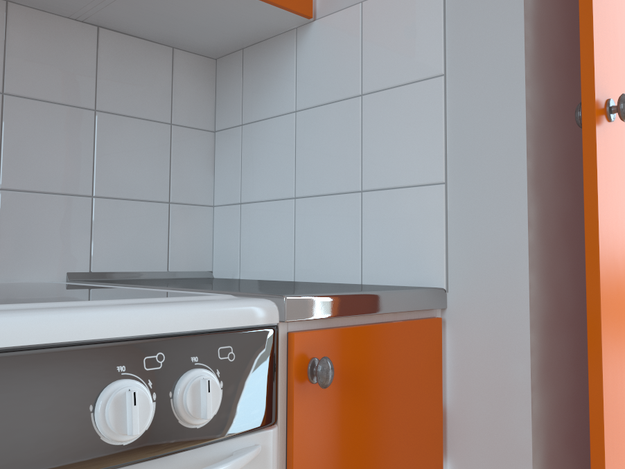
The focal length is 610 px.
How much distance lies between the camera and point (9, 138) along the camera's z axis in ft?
3.88

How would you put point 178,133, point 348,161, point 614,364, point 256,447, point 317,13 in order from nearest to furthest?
point 256,447
point 614,364
point 348,161
point 317,13
point 178,133

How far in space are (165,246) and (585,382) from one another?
91 centimetres

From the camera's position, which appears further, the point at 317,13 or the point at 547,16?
the point at 317,13

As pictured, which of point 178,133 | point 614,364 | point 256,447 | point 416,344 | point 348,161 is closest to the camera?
point 256,447

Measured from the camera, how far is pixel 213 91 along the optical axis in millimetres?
1526

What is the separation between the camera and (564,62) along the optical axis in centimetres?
105

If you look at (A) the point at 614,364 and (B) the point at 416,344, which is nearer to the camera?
(A) the point at 614,364

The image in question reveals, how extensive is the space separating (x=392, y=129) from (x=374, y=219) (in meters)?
0.17

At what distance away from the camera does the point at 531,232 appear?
94 cm

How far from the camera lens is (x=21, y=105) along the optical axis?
47.2 inches

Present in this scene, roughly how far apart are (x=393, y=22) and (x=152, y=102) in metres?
0.59

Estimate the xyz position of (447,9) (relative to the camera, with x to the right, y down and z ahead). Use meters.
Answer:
(0.23, -0.39, 1.05)

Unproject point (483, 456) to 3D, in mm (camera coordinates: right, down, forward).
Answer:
(269, 348, 975)

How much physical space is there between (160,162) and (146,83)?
182 mm

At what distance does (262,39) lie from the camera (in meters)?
1.39

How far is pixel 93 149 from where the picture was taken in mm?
1302

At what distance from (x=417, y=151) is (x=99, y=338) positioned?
664 mm

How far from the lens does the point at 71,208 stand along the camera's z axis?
127 centimetres

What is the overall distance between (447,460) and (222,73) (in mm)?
1015

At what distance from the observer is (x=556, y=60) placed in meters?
1.02

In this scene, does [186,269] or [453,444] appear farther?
[186,269]

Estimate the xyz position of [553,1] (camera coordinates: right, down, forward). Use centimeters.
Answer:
(40, -39, 102)
